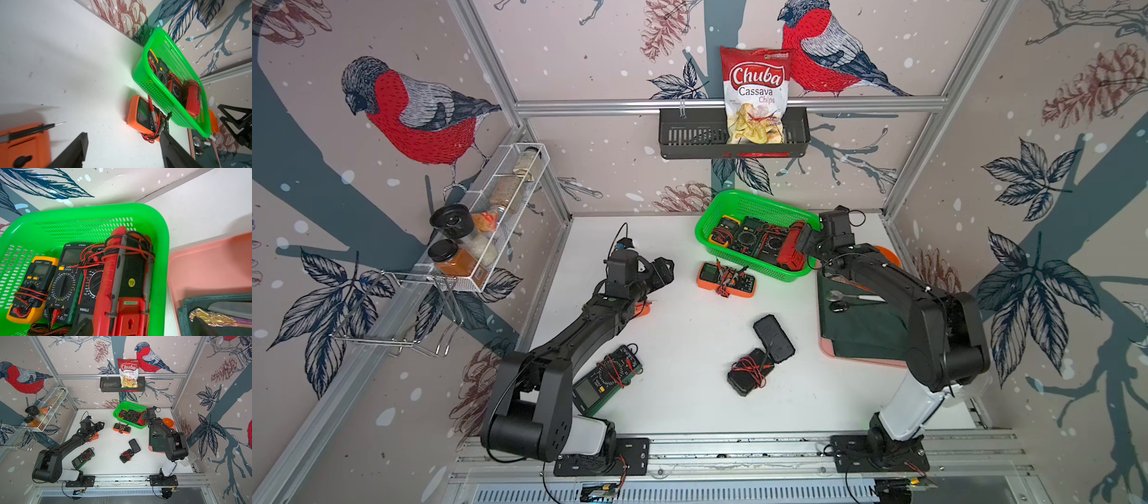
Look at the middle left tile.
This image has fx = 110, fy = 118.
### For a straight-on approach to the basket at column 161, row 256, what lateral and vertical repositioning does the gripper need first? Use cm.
Roughly 2.5 centimetres right and 2.2 centimetres up.

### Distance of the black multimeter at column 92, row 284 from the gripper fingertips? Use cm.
Around 16.4 centimetres, I'd say.

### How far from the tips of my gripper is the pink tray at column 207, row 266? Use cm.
My estimate: 18.0 centimetres.

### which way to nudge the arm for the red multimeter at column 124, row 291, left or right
Confirmed: left.

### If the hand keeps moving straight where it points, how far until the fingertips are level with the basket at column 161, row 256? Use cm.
7.6 centimetres along the approach axis.

